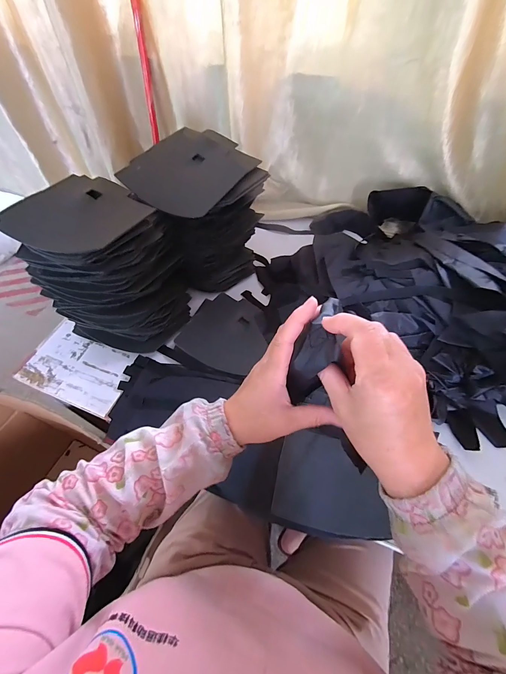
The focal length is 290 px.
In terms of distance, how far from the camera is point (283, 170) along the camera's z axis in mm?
928

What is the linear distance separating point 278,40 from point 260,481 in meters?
0.973

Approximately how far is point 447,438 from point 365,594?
0.999 feet

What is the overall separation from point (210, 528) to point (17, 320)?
5.720ft

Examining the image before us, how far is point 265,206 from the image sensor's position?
3.261 ft

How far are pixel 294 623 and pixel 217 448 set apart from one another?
0.640ft

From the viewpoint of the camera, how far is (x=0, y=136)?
125.5 cm

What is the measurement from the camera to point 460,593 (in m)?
0.218

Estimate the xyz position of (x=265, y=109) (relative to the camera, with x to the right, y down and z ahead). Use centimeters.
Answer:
(3.5, -62.2, 80.1)

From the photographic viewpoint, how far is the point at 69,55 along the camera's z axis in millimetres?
794

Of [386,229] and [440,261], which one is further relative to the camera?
[386,229]

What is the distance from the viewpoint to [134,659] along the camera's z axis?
20.1cm

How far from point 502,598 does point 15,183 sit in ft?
6.426

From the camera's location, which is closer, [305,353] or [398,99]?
[305,353]

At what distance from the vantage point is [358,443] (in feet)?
0.772

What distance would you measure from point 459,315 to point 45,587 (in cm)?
67.1

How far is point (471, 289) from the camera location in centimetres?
56.4

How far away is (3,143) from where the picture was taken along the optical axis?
1.261m

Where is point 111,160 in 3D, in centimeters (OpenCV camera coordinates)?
(-48.1, -60.3, 100.1)

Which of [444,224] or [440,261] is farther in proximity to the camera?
[444,224]

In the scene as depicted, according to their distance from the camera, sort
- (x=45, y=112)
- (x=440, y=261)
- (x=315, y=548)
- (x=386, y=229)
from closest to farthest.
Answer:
1. (x=315, y=548)
2. (x=440, y=261)
3. (x=386, y=229)
4. (x=45, y=112)

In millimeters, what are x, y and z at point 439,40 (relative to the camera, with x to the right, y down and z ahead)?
(366, -584, 577)

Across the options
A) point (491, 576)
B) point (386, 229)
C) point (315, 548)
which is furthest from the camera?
point (386, 229)
